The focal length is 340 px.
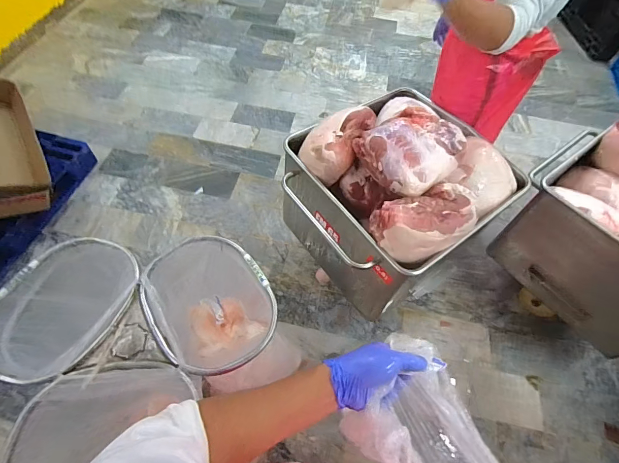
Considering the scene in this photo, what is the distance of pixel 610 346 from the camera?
4.350ft

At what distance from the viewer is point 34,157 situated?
213.4cm

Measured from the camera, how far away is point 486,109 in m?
1.385

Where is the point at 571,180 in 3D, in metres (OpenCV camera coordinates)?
(1.144, -0.223, 1.517)

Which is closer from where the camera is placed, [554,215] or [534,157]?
[554,215]

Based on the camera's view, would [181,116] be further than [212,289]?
Yes

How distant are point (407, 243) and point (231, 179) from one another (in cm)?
138.5

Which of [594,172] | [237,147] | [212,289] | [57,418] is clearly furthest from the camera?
[237,147]

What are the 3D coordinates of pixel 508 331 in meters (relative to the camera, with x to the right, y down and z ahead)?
(0.940, 0.475, 1.645)

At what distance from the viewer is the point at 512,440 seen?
1423mm

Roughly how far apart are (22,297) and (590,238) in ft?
5.981

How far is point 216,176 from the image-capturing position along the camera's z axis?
6.862ft

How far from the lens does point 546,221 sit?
4.522 ft

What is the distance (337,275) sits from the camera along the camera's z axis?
4.768ft

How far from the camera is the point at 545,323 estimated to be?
5.453ft

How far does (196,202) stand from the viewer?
77.80 inches

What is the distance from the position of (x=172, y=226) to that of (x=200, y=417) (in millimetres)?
1580

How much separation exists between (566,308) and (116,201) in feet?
7.313

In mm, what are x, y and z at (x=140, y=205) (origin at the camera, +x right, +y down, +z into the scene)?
(-926, -145, 1873)

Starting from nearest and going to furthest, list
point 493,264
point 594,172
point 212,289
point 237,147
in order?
point 212,289
point 594,172
point 493,264
point 237,147

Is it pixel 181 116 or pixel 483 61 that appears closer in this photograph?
pixel 483 61

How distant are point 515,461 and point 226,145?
2156 mm

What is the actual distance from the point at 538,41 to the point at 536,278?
93.6 cm
